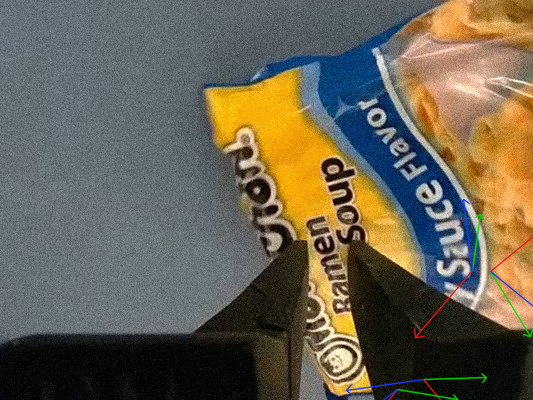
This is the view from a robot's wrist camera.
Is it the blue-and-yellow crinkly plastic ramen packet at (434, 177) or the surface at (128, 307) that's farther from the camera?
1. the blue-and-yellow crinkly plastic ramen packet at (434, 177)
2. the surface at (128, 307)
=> 2. the surface at (128, 307)
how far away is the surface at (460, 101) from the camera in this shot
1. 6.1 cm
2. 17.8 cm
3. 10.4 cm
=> 3. 10.4 cm
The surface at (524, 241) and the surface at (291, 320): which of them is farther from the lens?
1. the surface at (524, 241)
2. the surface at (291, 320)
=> 1. the surface at (524, 241)
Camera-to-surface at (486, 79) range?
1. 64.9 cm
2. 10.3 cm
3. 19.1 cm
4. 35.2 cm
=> 2. 10.3 cm
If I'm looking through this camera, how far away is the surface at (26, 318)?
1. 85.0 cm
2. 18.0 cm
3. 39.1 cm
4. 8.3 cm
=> 2. 18.0 cm
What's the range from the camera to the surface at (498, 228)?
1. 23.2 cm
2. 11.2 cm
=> 2. 11.2 cm
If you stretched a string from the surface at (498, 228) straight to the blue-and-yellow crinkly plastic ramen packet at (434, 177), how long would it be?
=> 2.9 cm
